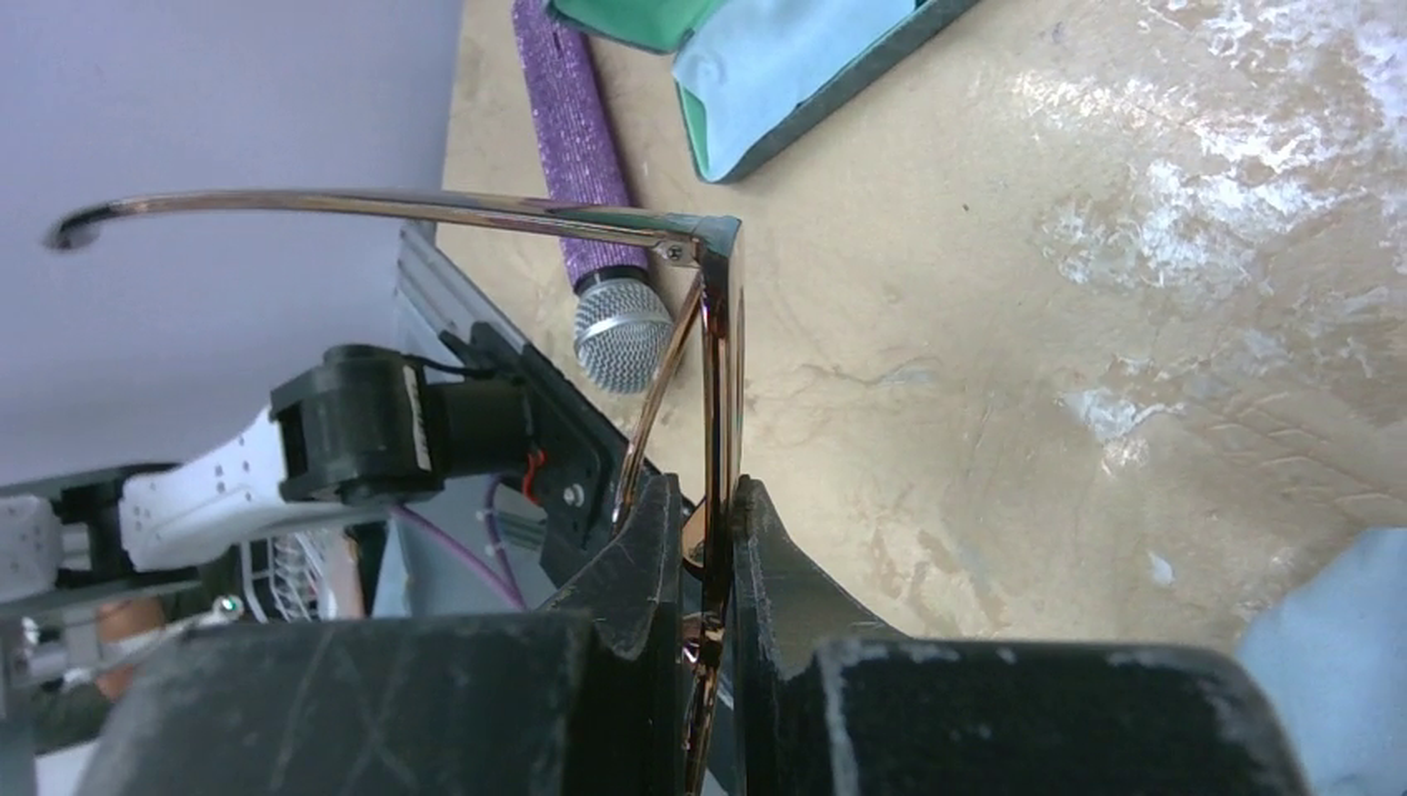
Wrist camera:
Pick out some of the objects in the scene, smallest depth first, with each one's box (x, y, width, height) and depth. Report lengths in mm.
- light blue cloth: [1238, 529, 169, 267]; 152 mm
- light blue cloth: [674, 0, 242, 181]; 296 mm
- purple glitter microphone: [513, 0, 159, 393]; 337 mm

